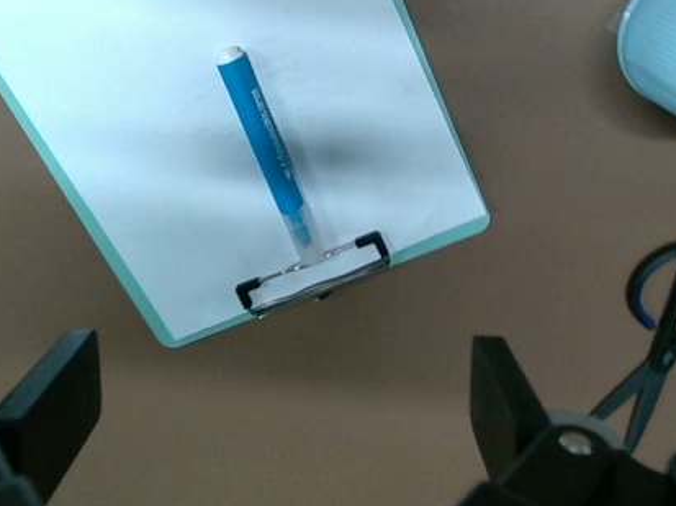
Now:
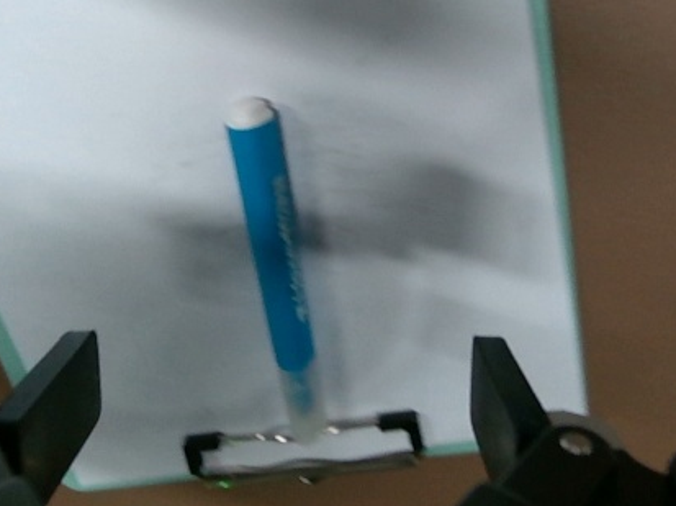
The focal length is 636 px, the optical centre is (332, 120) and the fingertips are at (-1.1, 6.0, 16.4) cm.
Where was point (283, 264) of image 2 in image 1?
[270, 144]
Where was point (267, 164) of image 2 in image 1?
[246, 83]
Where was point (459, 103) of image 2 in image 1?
[351, 28]
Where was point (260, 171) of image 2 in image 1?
[242, 87]
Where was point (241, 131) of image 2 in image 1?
[225, 65]
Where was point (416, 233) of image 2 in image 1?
[347, 110]
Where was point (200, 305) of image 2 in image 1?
[226, 185]
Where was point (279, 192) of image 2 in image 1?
[256, 98]
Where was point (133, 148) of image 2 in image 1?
[166, 94]
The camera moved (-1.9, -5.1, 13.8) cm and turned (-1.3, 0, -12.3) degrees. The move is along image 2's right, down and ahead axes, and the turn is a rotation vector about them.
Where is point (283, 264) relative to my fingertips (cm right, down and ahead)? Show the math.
In image 1: (270, 144)
Lens distortion: small
With the camera's turn undone = (270, 144) rotated by (1.3, 0, 12.3) degrees = (268, 116)
Parallax in y = 116 − 264 = -148 px
Pixels from centre = 116 − 120 = -4 px
Depth = (focal length × move down − pixels from centre × move ahead) ÷ parallax = (636 × (-5.1) − (-4) × 13.8) ÷ (-148) = (-3243.6 − (-55.2)) ÷ (-148) = -3188.4 ÷ (-148) = 21.5 cm
Right of the camera = (x − centre x) × depth ÷ focal length = (283 − 332) × 21.5 ÷ 636 = -1.7 cm
Down from the camera = (y − centre y) × depth ÷ focal length = (264 − 120) × 21.5 ÷ 636 = 4.9 cm
From the fingertips = (right, down, depth) − fingertips = (-1.7, 4.9, 21.5) − (-1.1, 6.0, 16.4) = (-0.6, -1.1, 5.1) cm
Between the fingers? no
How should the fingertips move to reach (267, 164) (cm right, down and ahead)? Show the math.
In image 1: (246, 83)
Lens distortion: small
With the camera's turn undone = (246, 83) rotated by (1.3, 0, 12.3) degrees = (257, 51)
Parallax in y = 51 − 164 = -113 px
Pixels from centre = 51 − 120 = -69 px
Depth = (focal length × move down − pixels from centre × move ahead) ÷ parallax = (636 × (-5.1) − (-69) × 13.8) ÷ (-113) = (-3243.6 − (-952.2)) ÷ (-113) = -2291.4 ÷ (-113) = 20.3 cm
Right of the camera = (x − centre x) × depth ÷ focal length = (267 − 332) × 20.3 ÷ 636 = -2.1 cm
Down from the camera = (y − centre y) × depth ÷ focal length = (164 − 120) × 20.3 ÷ 636 = 1.4 cm
From the fingertips = (right, down, depth) − fingertips = (-2.1, 1.4, 20.3) − (-1.1, 6.0, 16.4) = (-1.0, -4.6, 3.9) cm
Between the fingers? no
